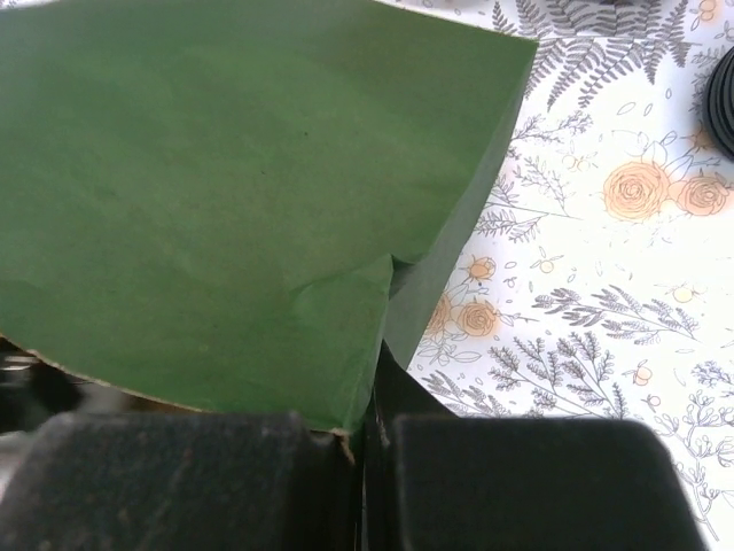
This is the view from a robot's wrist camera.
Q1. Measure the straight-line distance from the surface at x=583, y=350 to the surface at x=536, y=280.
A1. 60 millimetres

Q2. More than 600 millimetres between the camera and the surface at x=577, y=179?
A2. nope

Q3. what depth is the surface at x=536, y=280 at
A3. 334 millimetres

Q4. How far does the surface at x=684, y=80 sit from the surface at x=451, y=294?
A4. 213 millimetres

